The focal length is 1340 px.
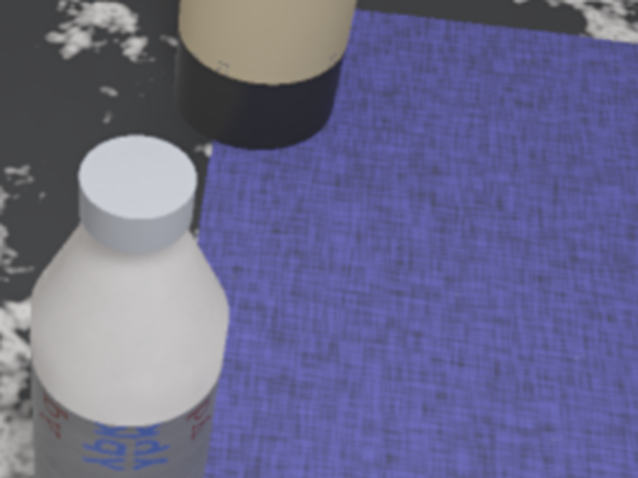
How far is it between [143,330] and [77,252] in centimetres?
2.8

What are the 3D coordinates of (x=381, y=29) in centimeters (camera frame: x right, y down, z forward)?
(3.0, -10.4, 68.7)

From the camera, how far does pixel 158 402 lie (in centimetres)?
37.2

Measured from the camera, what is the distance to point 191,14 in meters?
0.582

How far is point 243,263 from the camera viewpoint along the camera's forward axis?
0.568m

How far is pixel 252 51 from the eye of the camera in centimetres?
57.4

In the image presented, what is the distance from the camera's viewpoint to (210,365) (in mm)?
378

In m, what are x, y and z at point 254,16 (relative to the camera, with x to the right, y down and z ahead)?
(-0.027, -0.092, 0.561)

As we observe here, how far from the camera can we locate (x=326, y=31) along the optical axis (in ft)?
1.898

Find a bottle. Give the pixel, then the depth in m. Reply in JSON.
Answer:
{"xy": [125, 376], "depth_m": 0.362}

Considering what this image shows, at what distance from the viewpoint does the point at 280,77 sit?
1.921 feet

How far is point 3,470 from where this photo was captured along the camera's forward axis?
481mm
